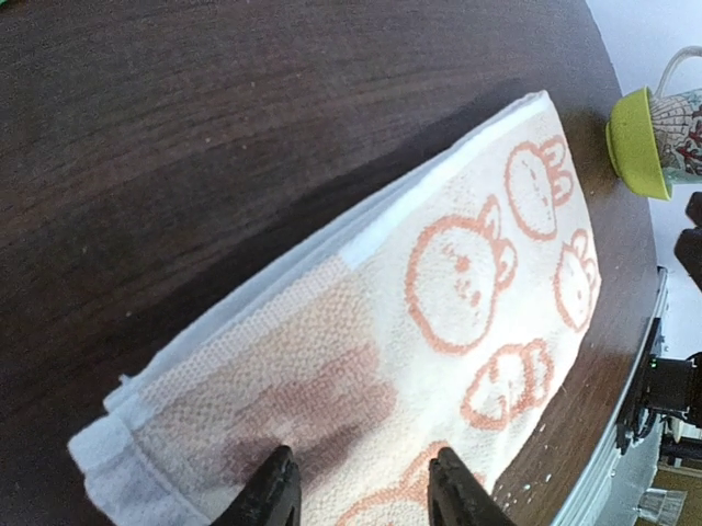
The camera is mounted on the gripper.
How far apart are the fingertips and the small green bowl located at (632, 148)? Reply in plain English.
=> 32.0 centimeters, roughly.
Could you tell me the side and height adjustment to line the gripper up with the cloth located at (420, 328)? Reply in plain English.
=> About 1.8 centimeters to the right and 2.3 centimeters up.
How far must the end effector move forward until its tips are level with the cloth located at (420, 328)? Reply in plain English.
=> The cloth located at (420, 328) is 3.6 centimeters ahead.
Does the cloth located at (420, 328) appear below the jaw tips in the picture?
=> No.
